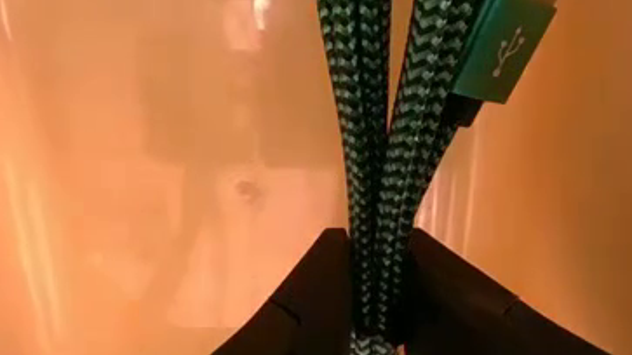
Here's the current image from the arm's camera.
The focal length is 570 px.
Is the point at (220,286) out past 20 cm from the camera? nope
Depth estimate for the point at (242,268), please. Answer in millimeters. 151 mm
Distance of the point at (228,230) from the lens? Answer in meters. 0.147 m
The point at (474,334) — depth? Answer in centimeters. 6.6 cm
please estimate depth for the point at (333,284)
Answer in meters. 0.080 m
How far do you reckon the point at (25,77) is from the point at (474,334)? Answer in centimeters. 11.5 cm
